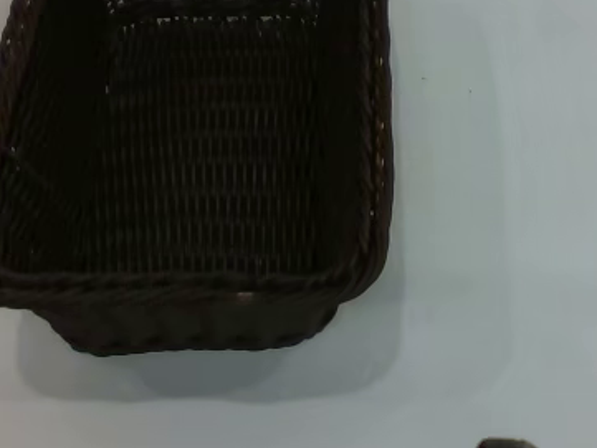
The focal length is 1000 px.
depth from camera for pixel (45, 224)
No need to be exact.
55cm.
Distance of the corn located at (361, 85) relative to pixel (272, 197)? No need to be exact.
Corn not found.
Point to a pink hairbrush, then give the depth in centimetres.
No pink hairbrush in this image.
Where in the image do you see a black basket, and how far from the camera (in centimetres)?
(184, 103), 65cm
